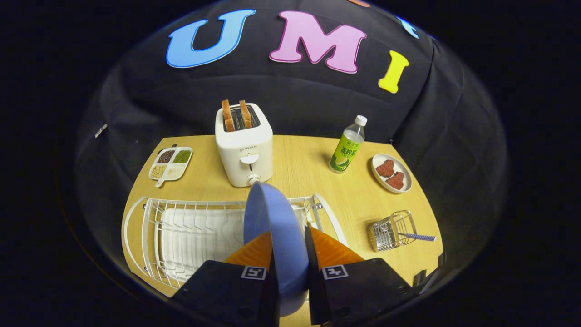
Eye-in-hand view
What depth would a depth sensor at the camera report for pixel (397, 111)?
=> Maybe 650 millimetres.
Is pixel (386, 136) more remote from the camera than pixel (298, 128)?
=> yes
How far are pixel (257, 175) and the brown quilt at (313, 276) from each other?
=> The camera can't see the brown quilt from here.
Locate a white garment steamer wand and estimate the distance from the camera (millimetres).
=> No white garment steamer wand in view, so I can't say.
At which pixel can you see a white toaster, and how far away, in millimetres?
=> (244, 150), 278 millimetres
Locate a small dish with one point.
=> (391, 173)
